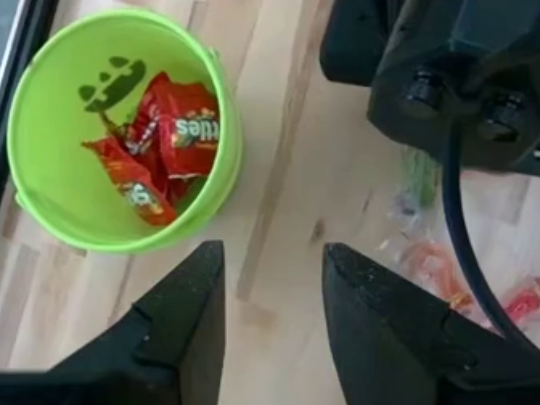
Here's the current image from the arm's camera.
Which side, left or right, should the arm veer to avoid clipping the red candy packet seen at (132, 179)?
Right

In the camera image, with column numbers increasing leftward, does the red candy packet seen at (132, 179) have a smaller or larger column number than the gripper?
Larger

